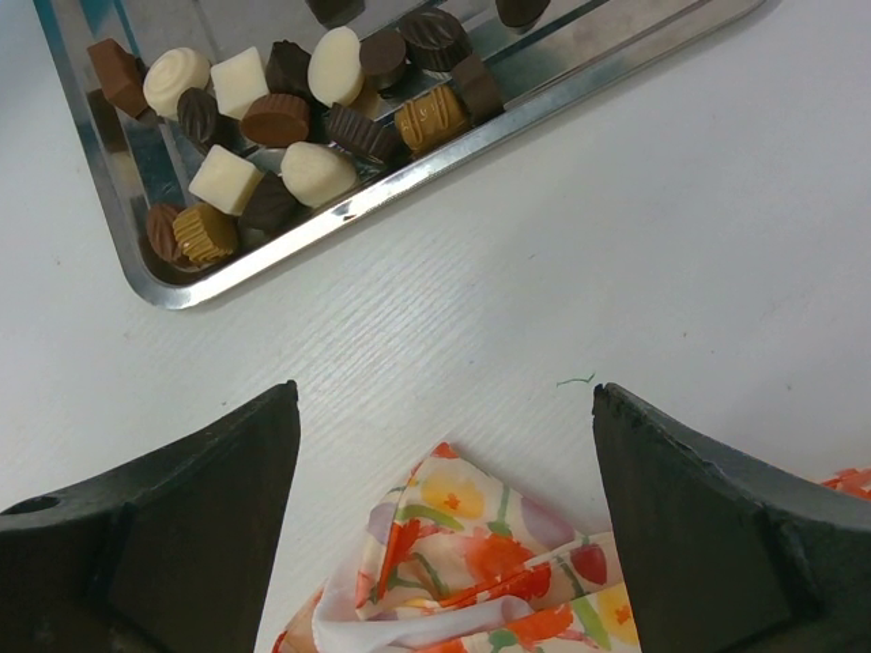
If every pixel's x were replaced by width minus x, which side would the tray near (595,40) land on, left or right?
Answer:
Left.
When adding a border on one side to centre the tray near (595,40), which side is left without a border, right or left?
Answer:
Left.
